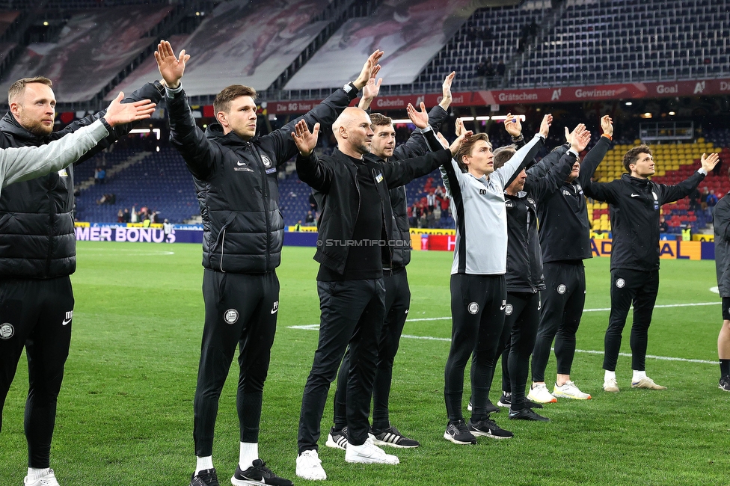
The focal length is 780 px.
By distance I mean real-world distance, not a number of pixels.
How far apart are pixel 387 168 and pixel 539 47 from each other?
31.4m

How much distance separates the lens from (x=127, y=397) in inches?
263

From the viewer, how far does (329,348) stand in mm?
4785

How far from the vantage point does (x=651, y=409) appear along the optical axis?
6391 millimetres

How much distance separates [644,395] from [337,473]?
3.47 meters

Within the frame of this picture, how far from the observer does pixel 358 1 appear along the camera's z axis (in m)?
41.7

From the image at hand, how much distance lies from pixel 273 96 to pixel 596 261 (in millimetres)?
18656

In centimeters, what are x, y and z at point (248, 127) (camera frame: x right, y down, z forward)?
(-68, -67, 454)

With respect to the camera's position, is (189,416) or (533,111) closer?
(189,416)

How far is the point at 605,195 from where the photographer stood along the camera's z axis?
7.47 m

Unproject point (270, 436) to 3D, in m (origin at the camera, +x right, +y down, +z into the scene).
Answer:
(-0.67, 1.37, 5.54)

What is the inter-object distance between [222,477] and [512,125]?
12.4 ft

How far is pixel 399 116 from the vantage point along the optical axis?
37844 mm

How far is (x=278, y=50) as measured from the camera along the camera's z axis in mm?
40281

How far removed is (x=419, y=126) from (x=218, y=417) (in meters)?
2.69

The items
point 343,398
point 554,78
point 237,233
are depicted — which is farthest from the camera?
point 554,78

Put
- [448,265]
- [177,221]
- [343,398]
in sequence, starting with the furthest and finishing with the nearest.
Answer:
[177,221] > [448,265] > [343,398]

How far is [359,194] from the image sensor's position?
4.86 m

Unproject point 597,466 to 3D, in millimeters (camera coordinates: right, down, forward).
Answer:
(1431, 1376, 4793)

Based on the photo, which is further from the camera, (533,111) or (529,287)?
(533,111)

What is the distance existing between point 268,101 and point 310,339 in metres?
27.4

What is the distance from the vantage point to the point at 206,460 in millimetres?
4344

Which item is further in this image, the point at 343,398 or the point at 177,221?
the point at 177,221
